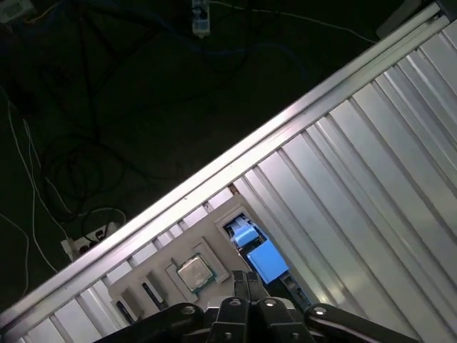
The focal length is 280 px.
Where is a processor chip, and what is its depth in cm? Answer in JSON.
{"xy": [196, 274], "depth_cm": 33.8}
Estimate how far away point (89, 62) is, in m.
1.190
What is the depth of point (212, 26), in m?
1.222
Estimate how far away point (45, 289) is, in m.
0.351
